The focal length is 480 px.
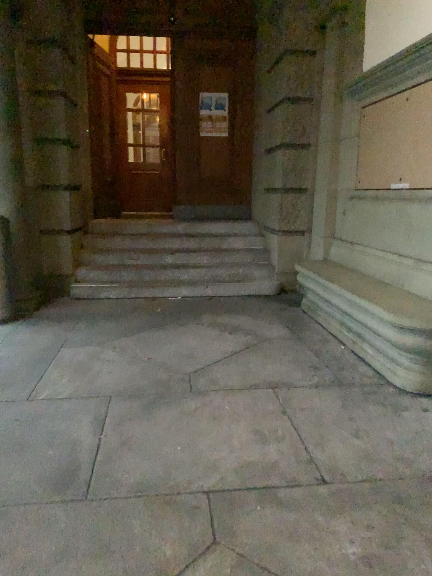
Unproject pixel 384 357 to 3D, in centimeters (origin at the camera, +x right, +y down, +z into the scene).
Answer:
(114, 51, 320)

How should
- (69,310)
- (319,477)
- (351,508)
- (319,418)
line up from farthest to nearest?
(69,310) > (319,418) > (319,477) > (351,508)

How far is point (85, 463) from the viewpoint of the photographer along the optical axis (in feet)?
7.05

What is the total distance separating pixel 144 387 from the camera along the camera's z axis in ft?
9.80

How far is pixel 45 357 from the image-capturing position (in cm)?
351

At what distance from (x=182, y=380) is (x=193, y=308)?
187 centimetres

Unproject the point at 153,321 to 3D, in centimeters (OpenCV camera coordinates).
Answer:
(-58, 37, 445)

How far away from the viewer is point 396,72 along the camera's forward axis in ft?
12.4

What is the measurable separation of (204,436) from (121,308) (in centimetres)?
273

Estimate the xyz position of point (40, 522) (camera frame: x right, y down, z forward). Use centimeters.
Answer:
(-65, 89, 177)

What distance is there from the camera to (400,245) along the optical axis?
3689 mm

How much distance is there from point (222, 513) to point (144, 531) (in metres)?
0.30

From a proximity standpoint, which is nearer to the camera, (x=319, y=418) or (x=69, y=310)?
(x=319, y=418)

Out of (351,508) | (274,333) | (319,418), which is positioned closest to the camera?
(351,508)

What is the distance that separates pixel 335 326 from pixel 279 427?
1847 millimetres

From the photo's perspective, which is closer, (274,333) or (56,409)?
(56,409)

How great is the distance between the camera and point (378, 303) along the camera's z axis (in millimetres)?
3154

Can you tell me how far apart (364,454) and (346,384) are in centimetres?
83

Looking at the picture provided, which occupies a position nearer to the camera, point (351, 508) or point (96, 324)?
point (351, 508)

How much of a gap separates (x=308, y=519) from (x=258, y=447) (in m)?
0.53

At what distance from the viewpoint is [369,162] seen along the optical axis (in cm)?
440

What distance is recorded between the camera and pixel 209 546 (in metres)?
1.66

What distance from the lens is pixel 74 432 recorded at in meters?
2.43
